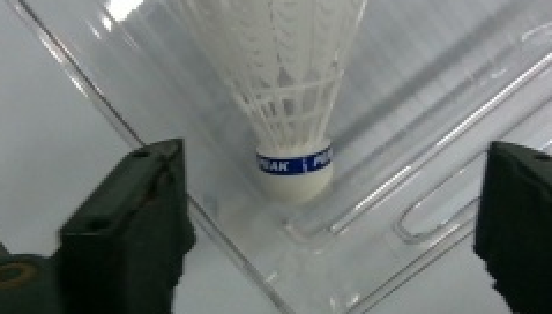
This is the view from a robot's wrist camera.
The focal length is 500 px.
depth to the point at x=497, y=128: 7.5 in
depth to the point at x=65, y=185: 7.9 in
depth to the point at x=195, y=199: 7.8 in
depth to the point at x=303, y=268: 7.8 in
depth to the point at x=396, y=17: 7.4 in
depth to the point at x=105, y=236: 2.8 in
